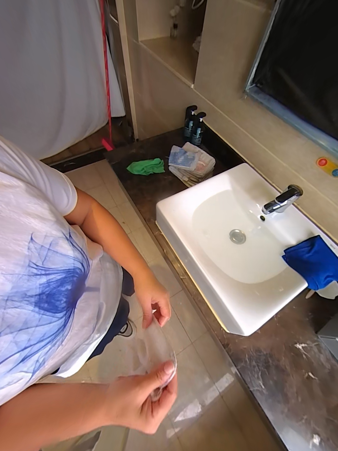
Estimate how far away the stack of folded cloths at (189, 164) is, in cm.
78.2
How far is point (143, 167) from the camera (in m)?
0.78
